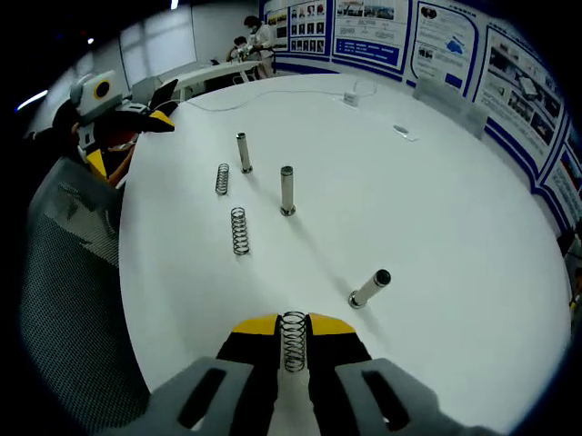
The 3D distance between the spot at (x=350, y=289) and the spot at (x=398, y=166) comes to 9.1 in.
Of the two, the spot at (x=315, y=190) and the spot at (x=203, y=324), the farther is the spot at (x=315, y=190).
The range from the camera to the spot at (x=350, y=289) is 6.4 in.
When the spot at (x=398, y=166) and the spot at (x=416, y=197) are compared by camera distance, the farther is the spot at (x=398, y=166).
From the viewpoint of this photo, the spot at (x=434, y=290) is 6.1 in away.
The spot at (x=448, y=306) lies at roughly 5.6 in from the camera.
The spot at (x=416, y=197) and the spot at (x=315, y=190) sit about 5.9 in from each other.
